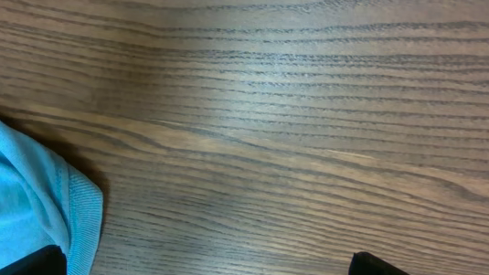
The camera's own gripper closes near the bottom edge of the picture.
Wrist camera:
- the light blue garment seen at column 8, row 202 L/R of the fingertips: left
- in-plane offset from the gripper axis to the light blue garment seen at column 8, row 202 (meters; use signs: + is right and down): (-0.115, 0.026)
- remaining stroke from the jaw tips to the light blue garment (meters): 0.070
